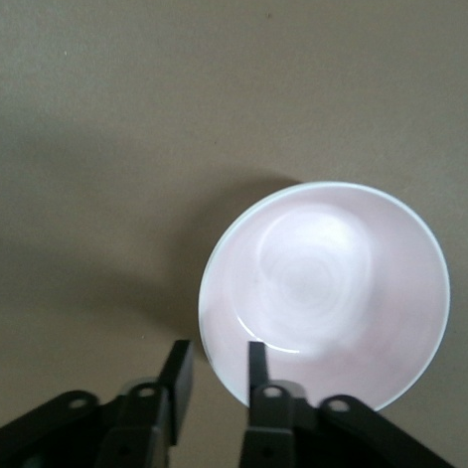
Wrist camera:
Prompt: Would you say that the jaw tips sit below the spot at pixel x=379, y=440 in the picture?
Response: No.

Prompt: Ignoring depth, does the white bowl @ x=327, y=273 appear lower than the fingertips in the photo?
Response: No.

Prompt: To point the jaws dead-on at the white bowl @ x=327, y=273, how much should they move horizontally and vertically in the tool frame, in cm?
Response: Right: 5.6 centimeters and up: 3.7 centimeters.

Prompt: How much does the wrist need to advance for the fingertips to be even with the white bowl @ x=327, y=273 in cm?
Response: 4.8 centimeters.

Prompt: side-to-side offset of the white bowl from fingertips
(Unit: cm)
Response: Right: 5.6 centimeters.

